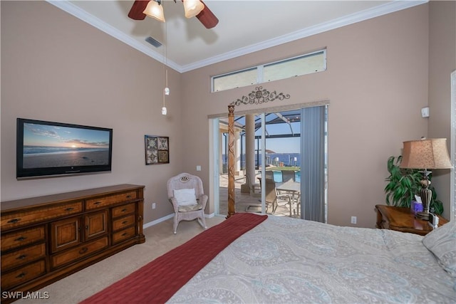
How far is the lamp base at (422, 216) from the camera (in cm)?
195.0
